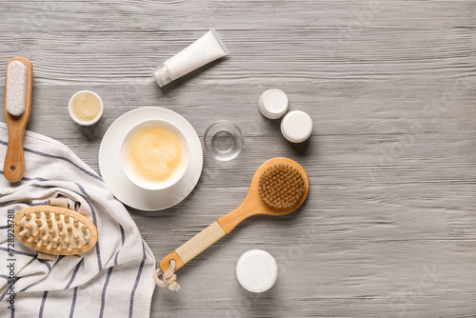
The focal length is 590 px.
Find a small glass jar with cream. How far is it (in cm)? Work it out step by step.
Position in the image: (86, 108)
Edge pixels: (69, 101), (102, 114)
Apparent span = sqrt((102 - 69)**2 + (114 - 101)**2) = 35 px
True span ~ 5.3 cm
Distance = focal length * true span / apparent span = 590 * 5.3 / 35 = 89.3 cm
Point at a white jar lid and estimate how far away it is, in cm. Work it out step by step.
Position in the image: (256, 270)
Edge pixels: (248, 250), (265, 290)
Apparent span = sqrt((265 - 248)**2 + (290 - 250)**2) = 43 px
True span ~ 6.5 cm
Distance = focal length * true span / apparent span = 590 * 6.5 / 43 = 89.2 cm
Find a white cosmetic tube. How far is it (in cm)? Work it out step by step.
Position in the image: (190, 58)
Edge pixels: (155, 79), (221, 40)
Apparent span = sqrt((221 - 155)**2 + (79 - 40)**2) = 77 px
True span ~ 11.7 cm
Distance = focal length * true span / apparent span = 590 * 11.7 / 77 = 89.6 cm
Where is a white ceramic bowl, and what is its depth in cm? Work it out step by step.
Position in the image: (179, 168)
Edge pixels: (149, 189), (163, 120)
Apparent span = sqrt((163 - 149)**2 + (189 - 120)**2) = 70 px
True span ~ 10.4 cm
Distance = focal length * true span / apparent span = 590 * 10.4 / 70 = 87.7 cm
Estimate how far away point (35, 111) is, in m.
0.904
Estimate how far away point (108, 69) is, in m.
0.910
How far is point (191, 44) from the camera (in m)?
0.912
